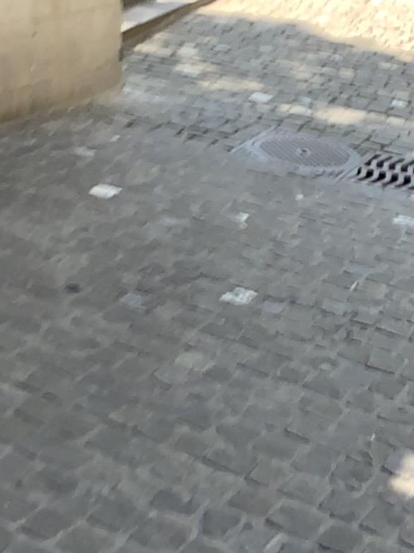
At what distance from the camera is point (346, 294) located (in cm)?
354

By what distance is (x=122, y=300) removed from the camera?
334cm

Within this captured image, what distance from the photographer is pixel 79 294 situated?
335 cm

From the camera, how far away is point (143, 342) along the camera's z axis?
10.2ft

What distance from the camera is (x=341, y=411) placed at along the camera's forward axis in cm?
285
